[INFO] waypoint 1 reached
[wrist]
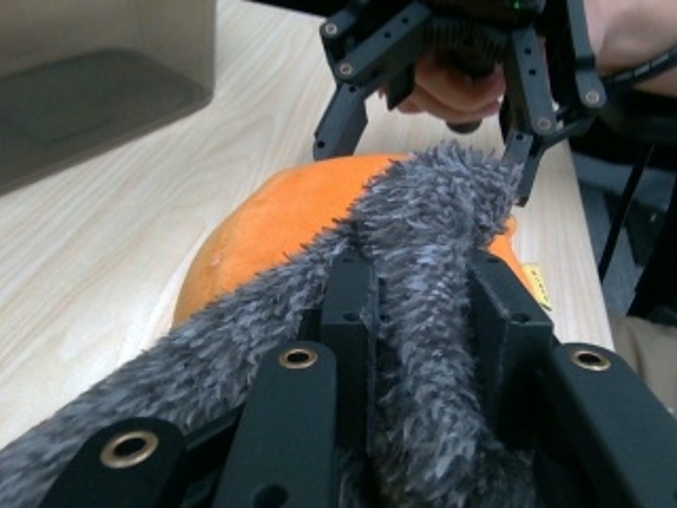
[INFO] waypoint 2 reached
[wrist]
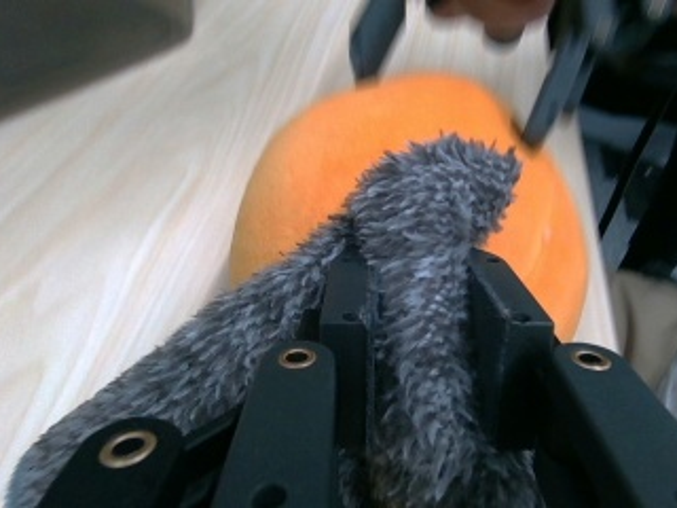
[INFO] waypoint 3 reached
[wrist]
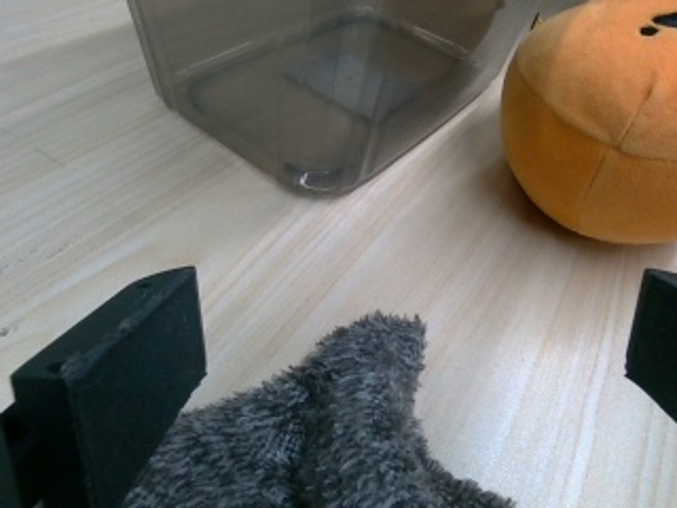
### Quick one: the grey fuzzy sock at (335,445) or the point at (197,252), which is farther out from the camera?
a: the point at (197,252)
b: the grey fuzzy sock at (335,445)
a

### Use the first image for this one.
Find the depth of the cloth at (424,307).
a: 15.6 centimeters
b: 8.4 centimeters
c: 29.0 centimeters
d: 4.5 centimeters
b

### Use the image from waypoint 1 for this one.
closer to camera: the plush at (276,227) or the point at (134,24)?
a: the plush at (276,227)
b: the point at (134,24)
a

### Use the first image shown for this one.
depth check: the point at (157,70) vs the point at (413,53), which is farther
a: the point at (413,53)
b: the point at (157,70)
b

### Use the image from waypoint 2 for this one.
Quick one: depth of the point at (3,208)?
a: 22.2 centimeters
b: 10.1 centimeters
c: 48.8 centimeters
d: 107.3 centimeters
a

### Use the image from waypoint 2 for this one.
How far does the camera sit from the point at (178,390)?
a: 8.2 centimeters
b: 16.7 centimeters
a

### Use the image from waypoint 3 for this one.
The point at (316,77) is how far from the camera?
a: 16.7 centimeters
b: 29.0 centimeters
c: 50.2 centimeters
a

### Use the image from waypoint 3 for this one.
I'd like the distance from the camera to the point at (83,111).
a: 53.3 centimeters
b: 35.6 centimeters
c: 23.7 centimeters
c

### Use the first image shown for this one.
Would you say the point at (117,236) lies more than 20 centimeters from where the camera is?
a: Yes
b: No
a

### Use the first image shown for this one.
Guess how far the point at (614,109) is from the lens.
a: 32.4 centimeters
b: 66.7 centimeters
a

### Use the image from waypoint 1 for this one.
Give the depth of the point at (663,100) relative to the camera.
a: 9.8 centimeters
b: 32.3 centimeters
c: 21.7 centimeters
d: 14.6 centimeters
b

